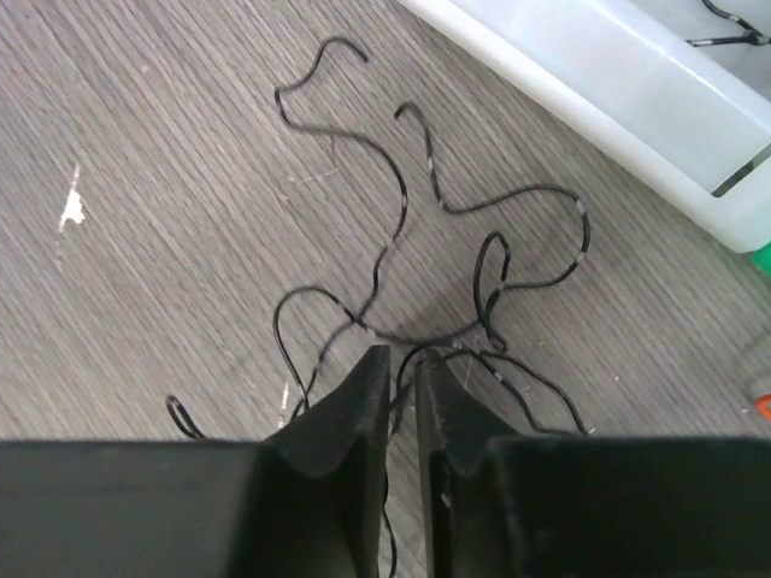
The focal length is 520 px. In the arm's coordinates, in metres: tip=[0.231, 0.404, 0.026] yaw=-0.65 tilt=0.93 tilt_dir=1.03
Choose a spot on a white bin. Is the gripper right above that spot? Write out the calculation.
White bin: pixel (748, 139)
Spot straight below the gripper: (405, 355)
Error right in the image ≈ 0.078 m
Error up in the image ≈ 0.048 m
Image right, in the arm's axes = (cos(yaw), sin(yaw)) = (cos(-0.65), sin(-0.65)) = (0.796, -0.605)
Image up, in the arm's axes = (-sin(yaw), cos(yaw)) = (0.605, 0.796)
Move = error right × image right + error up × image up = 0.078 × (0.796, -0.605) + 0.048 × (0.605, 0.796) = (0.091, -0.009) m
New position = tip + move = (0.231, 0.404) + (0.091, -0.009) = (0.322, 0.395) m
Length of the move = √(0.091² + (-0.009)²) = 0.091 m
Lined up (within 0.02 m)? 0.091 ≥ 0.02, so no
